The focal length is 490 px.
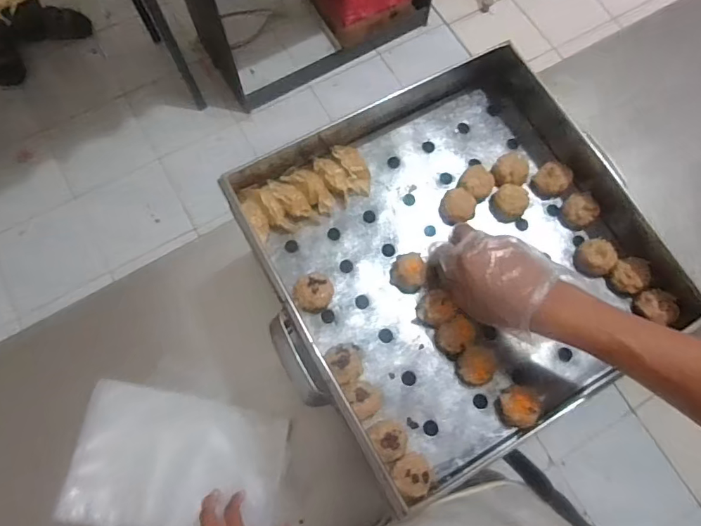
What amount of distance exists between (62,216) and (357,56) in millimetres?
1204

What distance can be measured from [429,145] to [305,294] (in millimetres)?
249

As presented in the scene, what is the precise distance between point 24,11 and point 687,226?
218.7 cm

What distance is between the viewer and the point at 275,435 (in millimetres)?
671

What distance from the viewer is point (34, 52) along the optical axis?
1.818 metres

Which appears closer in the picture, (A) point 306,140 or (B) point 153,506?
(A) point 306,140

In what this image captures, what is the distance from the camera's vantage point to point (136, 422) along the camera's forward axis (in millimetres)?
682

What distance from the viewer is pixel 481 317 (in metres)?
0.492

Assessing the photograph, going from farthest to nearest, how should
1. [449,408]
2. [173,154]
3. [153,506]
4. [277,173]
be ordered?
[173,154] → [153,506] → [277,173] → [449,408]

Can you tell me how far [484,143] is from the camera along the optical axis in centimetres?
62.1

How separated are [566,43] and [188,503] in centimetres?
193.2

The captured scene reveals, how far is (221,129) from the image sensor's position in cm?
170.6

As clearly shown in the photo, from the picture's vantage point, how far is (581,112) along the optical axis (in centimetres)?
87.5

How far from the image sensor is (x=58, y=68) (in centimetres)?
181.2

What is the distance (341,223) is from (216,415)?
0.339 meters

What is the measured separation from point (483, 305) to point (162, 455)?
1.627 ft

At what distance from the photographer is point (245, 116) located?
171.5 centimetres

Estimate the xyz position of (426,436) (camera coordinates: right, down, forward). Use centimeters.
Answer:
(8.1, 18.4, 51.9)

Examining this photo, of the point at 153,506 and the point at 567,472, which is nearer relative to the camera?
the point at 153,506

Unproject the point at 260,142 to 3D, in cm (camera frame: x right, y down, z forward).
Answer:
(-31.7, -42.6, 172.9)

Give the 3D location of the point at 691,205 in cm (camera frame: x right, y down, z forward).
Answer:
(57.9, -9.7, 81.6)

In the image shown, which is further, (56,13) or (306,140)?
(56,13)

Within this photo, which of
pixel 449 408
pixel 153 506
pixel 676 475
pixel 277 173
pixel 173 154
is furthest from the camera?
pixel 173 154
